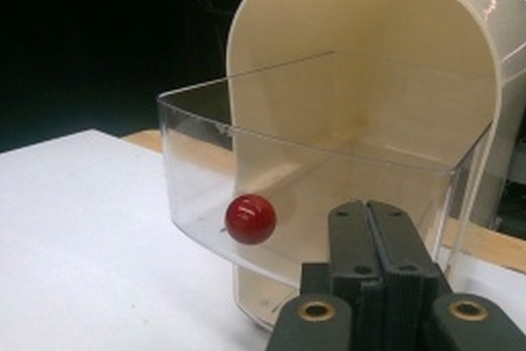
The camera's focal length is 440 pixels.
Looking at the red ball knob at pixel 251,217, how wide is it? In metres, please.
Looks like 0.017 metres.
